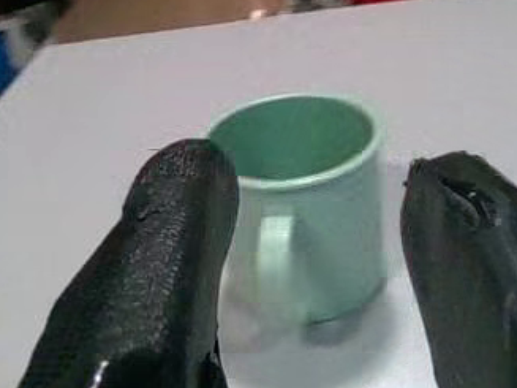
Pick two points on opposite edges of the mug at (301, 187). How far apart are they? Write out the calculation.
Real size: about 11.4 cm
Edges: (290, 95), (319, 324)
Apparent size = sqrt((319 - 290)^2 + (324 - 95)^2) = 231 px
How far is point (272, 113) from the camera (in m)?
0.337
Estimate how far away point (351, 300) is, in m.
0.303
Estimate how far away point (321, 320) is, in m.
0.299
